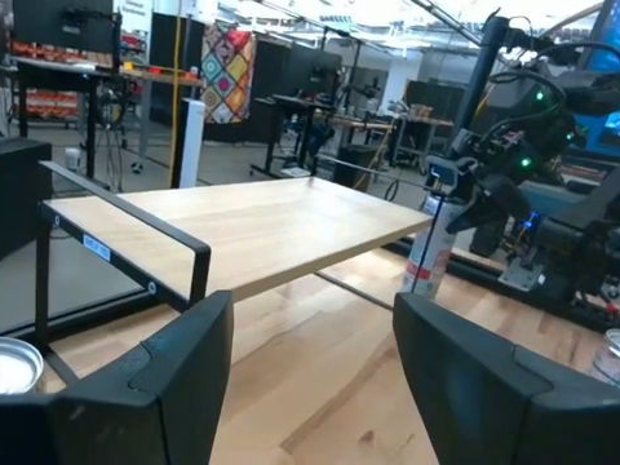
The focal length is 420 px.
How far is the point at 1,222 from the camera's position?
1.975 m

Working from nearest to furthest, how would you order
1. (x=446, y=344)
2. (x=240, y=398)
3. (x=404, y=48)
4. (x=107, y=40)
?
(x=446, y=344) < (x=240, y=398) < (x=107, y=40) < (x=404, y=48)

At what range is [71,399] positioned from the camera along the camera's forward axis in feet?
0.116

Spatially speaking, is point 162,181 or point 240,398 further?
point 162,181

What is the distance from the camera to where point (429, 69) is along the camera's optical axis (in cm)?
492.5

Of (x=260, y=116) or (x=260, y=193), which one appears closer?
(x=260, y=193)

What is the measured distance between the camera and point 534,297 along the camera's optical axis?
0.721 meters

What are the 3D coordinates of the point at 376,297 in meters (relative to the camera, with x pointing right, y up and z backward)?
(0.097, -0.097, -0.631)

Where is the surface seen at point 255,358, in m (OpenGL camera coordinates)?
(-0.058, -0.132, -0.433)

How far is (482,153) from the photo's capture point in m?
0.577

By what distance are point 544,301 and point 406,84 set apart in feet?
15.479

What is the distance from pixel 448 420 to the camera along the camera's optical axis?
81mm

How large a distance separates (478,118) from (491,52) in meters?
0.174

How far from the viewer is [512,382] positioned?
6.4 cm

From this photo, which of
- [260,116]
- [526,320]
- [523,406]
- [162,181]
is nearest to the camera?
[523,406]

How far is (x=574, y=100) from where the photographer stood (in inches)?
21.95

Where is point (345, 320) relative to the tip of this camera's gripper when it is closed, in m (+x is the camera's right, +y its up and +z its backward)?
(0.044, -0.094, -0.436)

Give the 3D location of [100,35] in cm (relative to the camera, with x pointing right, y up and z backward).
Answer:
(-137.3, 129.0, -262.6)

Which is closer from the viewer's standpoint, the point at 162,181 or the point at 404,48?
the point at 162,181

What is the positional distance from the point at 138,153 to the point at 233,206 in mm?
4244

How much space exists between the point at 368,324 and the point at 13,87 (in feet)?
10.832

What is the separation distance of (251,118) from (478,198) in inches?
209.75

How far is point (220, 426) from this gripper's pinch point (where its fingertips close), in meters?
0.280

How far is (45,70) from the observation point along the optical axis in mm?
2585

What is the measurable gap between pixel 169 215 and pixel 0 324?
5.509 feet

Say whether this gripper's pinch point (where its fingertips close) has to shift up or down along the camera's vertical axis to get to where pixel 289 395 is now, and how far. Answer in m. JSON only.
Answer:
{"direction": "down", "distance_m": 0.134}

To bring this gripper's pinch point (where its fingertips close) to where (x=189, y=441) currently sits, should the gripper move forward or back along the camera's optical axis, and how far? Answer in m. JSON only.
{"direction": "back", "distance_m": 0.042}
